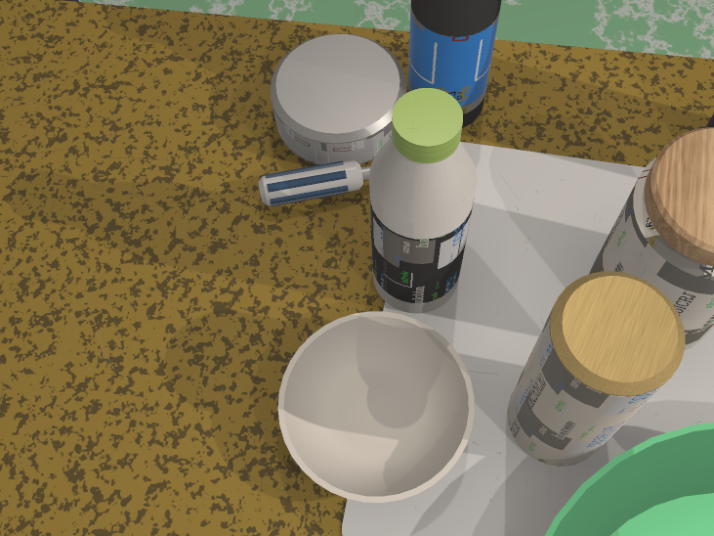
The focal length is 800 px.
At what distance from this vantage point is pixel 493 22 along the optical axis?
44.6cm

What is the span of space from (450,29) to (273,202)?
14.5 cm

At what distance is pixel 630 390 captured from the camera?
305mm

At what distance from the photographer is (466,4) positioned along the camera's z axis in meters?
0.424

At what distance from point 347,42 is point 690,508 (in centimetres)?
33.6

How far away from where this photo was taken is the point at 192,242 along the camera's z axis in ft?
1.611

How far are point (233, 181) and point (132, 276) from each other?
0.285 feet

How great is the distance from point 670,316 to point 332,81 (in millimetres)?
266

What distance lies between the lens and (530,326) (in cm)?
45.8

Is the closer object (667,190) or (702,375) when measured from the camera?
(667,190)

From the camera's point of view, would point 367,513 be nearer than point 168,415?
Yes

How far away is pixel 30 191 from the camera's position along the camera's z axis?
0.511 meters

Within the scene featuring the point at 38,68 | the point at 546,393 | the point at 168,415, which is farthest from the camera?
the point at 38,68

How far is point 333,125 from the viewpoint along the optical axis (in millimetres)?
483

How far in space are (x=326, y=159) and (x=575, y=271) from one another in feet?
0.545

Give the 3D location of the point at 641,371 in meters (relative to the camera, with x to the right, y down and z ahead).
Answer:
(0.109, 0.040, 0.306)

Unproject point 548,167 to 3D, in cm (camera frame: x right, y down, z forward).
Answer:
(12.1, -6.3, 50.4)

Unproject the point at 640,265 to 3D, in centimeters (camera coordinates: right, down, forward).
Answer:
(13.5, -0.1, 38.0)

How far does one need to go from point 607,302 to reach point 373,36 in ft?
1.012

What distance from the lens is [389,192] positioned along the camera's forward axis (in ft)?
1.196

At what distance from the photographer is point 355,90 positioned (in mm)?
493

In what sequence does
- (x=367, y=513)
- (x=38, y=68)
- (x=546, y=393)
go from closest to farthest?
(x=546, y=393) < (x=367, y=513) < (x=38, y=68)

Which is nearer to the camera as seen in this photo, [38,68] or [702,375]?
[702,375]
